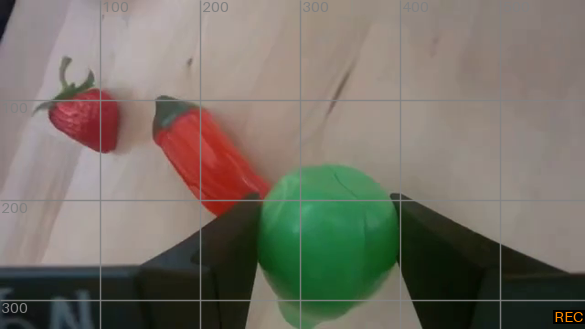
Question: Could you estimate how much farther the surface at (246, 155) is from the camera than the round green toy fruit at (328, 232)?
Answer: 7.0 centimeters

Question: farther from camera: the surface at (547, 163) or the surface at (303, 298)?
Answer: The surface at (547, 163)

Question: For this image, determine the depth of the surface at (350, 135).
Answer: 15.5 centimeters

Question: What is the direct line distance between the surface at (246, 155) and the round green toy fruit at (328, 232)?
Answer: 8.4 centimeters

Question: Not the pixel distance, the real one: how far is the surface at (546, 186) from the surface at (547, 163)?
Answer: 1.1 centimeters

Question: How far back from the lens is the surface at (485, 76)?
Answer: 14.5 centimeters

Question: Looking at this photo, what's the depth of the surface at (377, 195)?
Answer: 10.4 centimeters

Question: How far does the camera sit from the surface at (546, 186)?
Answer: 13.7 centimeters

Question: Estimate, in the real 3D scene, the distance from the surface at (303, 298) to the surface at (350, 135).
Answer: 8.6 centimeters

